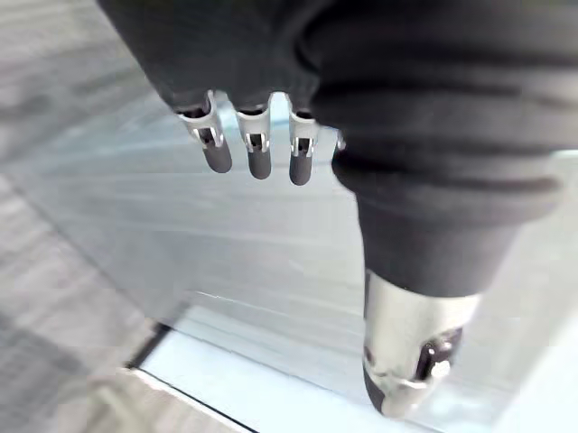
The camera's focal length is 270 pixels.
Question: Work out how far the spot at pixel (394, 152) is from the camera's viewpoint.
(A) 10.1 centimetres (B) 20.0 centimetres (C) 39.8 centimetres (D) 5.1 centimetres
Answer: D

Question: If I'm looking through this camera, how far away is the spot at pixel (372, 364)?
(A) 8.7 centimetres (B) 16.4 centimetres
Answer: A

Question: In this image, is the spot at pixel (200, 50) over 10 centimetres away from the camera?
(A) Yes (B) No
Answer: B

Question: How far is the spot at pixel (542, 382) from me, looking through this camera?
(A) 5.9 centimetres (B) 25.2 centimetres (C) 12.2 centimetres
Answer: B

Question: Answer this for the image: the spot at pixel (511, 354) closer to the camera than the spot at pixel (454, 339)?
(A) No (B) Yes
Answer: A

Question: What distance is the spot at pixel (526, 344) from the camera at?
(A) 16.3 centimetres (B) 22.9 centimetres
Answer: B

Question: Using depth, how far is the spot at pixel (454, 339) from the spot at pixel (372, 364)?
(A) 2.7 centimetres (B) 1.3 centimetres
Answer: A

